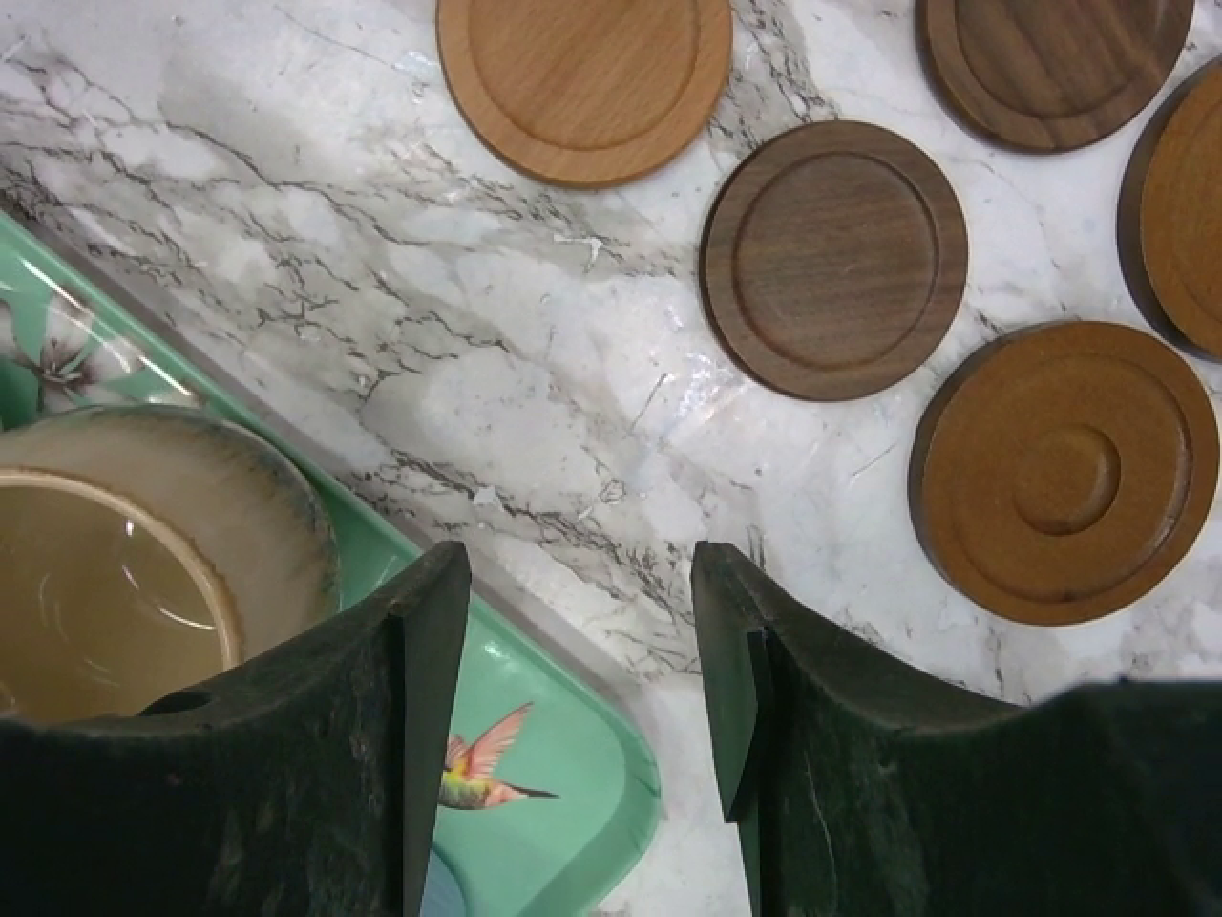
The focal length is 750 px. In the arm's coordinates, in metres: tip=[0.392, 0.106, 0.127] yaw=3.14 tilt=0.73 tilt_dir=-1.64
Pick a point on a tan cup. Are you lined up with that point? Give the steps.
Tan cup: at (167, 545)
Spot straight below the gripper: (567, 465)
Offset right in the picture ≈ -0.088 m
Offset up in the picture ≈ -0.001 m
Picture right, in the arm's axes = (cos(yaw), sin(yaw)) = (cos(3.14), sin(3.14)) = (-1.000, 0.002)
Picture up, in the arm's axes = (-sin(yaw), cos(yaw)) = (-0.002, -1.000)
Move = offset right × picture right + offset up × picture up = -0.088 × (-1.000, 0.002) + (-0.001) × (-0.002, -1.000) = (0.088, 0.001) m
Goal = tip + move = (0.392, 0.106) + (0.088, 0.001) = (0.480, 0.107) m
Length of the move = √(0.088² + 0.001²) = 0.088 m
Lined up (within 0.02 m)? 0.088 ≥ 0.02, so no
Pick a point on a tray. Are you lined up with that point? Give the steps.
Tray: at (537, 854)
Spot straight below the gripper: (567, 465)
Offset right in the picture ≈ -0.013 m
Offset up in the picture ≈ -0.149 m
Picture right, in the arm's axes = (cos(yaw), sin(yaw)) = (cos(3.14), sin(3.14)) = (-1.000, 0.002)
Picture up, in the arm's axes = (-sin(yaw), cos(yaw)) = (-0.002, -1.000)
Move = offset right × picture right + offset up × picture up = -0.013 × (-1.000, 0.002) + (-0.149) × (-0.002, -1.000) = (0.013, 0.149) m
Goal = tip + move = (0.392, 0.106) + (0.013, 0.149) = (0.405, 0.255) m
Length of the move = √(0.013² + 0.149²) = 0.150 m
Lined up (within 0.02 m)? 0.150 ≥ 0.02, so no
